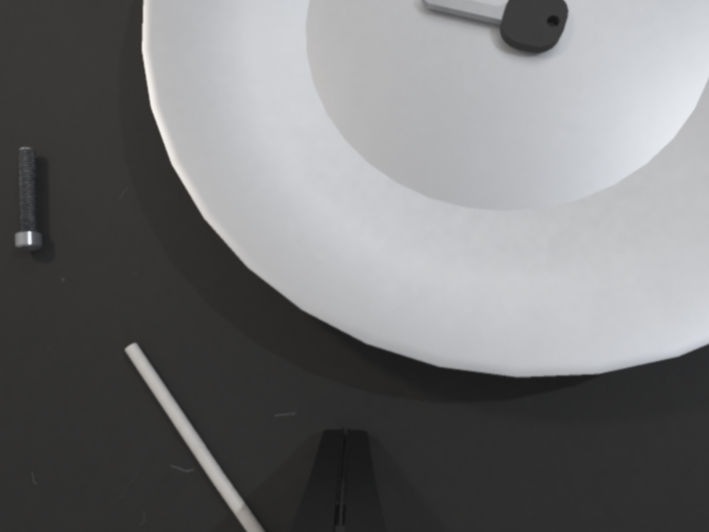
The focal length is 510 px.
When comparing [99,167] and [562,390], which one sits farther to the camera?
[99,167]

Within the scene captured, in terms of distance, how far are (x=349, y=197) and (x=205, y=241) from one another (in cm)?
5.1

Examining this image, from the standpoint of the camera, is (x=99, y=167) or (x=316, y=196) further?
(x=99, y=167)

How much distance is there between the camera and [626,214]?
149 millimetres

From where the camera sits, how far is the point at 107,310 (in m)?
0.17

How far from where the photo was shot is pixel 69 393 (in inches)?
6.55

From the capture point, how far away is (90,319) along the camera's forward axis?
0.556ft

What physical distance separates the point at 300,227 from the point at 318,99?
1.86 inches

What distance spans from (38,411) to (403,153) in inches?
5.71

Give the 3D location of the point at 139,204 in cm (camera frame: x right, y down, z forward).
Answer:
(-7.3, -2.1, 17.4)

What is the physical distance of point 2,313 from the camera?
0.17 m

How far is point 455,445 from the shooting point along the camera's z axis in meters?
0.15

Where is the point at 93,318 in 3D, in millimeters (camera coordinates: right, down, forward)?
(-87, 17, 170)

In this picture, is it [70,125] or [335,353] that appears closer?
[335,353]

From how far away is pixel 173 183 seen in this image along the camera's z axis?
0.17m

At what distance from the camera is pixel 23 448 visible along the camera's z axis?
0.542 feet

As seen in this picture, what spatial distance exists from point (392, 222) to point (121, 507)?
122 millimetres

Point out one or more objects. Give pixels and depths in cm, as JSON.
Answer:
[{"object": "key", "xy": [511, 16], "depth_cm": 16.2}, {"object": "bolt", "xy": [28, 203], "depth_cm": 17.3}, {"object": "plate", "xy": [459, 164], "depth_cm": 16.0}]
